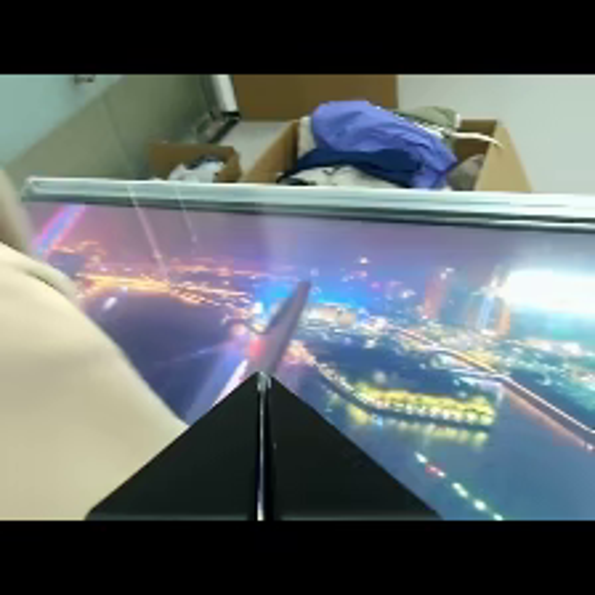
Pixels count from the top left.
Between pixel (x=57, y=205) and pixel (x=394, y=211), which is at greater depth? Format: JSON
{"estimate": "pixel (x=57, y=205)"}
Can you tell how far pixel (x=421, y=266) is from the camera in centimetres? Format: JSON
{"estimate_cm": 89.3}
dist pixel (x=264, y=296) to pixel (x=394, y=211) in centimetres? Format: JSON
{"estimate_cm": 27.0}
